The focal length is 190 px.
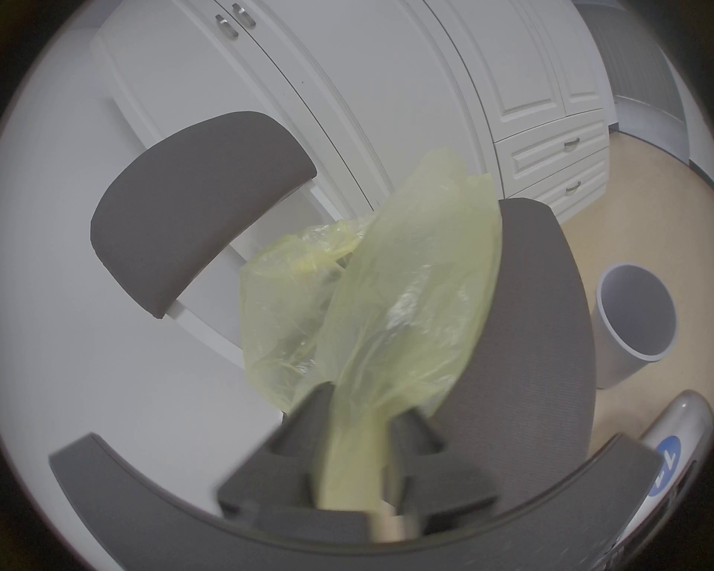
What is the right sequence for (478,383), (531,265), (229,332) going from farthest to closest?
(229,332), (531,265), (478,383)

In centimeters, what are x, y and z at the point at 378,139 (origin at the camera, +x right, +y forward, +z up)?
(5.1, 38.5, 34.4)

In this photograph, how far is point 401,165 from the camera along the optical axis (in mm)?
426

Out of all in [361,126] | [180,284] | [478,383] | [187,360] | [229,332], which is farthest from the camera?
[229,332]

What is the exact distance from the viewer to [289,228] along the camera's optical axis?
0.484 m

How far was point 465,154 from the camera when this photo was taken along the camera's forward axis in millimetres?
410

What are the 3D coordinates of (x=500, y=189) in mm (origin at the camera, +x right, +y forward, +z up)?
(447, 474, 300)

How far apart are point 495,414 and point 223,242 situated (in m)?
0.351

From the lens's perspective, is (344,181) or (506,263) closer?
(506,263)

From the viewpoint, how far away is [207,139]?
209mm

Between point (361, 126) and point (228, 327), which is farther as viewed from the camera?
point (228, 327)

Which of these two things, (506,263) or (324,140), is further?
(324,140)

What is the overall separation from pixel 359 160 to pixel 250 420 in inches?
31.58

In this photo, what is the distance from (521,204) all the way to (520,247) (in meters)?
0.103

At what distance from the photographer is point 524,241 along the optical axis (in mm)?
169

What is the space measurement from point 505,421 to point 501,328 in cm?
7.1

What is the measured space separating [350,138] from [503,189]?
48.3cm

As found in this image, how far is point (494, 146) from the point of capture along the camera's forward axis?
1.289 ft

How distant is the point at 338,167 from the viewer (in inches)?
16.46

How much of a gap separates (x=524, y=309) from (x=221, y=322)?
0.703 m

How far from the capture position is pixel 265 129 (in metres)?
0.276

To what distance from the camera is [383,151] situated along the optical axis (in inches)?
15.86

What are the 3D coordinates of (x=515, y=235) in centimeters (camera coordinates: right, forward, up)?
(18.6, 18.3, 6.0)
